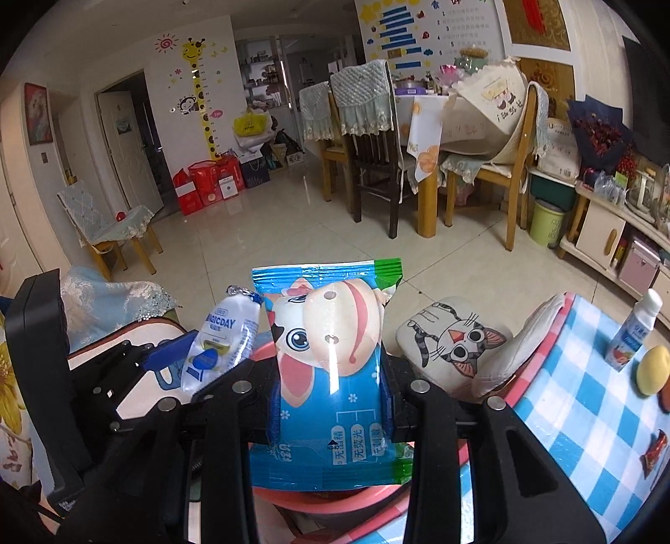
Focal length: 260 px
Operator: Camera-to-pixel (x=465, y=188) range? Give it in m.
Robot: 1.48 meters.
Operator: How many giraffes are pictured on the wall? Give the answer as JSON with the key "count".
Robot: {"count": 1}
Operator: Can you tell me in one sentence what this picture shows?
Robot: A black gripper holds a blue packet with a cartoon cow on it in a tiled home living area, with a dining table, chairs and red bags in the background.
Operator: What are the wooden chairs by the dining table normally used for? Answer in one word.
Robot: Sitting
